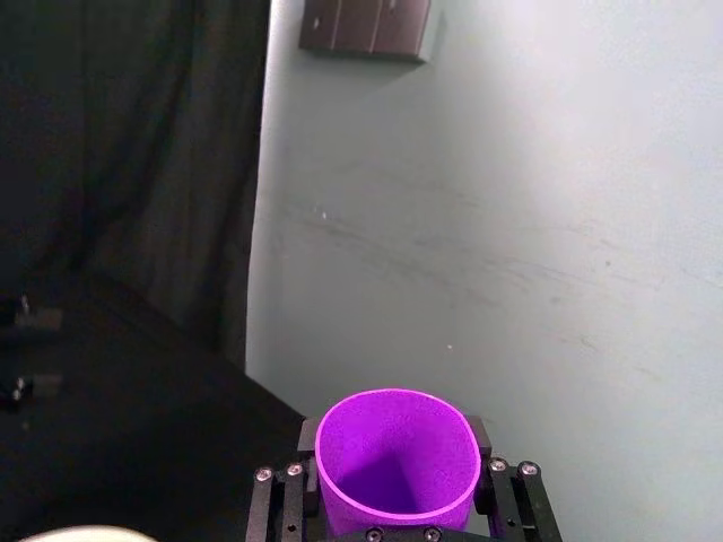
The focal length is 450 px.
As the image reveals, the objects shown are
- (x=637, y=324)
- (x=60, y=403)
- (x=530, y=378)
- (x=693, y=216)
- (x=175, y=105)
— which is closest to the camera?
(x=60, y=403)

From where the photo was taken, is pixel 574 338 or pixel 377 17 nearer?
pixel 574 338

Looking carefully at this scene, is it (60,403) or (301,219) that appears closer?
(60,403)

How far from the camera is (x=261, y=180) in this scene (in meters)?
0.961

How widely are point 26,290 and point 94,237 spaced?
161 mm

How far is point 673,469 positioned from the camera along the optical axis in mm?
564

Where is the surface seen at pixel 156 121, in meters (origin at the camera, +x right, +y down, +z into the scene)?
(-0.375, -0.277, 0.811)

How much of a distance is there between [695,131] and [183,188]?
82.8 cm

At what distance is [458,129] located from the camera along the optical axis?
69.2 centimetres

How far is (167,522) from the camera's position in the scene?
37.6 cm

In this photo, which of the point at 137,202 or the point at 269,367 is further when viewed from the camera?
the point at 269,367

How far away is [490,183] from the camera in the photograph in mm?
669

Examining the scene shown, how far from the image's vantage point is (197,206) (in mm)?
899

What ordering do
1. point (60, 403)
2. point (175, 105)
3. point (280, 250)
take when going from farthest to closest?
point (280, 250), point (175, 105), point (60, 403)

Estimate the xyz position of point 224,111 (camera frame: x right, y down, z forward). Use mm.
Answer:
(-263, -310, 852)

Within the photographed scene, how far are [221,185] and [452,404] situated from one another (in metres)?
0.598

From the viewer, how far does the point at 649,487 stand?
22.93 inches

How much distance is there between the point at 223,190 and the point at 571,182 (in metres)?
0.627

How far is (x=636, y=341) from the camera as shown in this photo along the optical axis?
0.574 metres

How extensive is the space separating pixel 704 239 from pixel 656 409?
22.1 centimetres

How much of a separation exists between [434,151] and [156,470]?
0.578 meters

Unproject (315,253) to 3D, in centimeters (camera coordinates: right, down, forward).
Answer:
(-9.0, -3.7, 89.0)

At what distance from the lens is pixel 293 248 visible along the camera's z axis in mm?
926
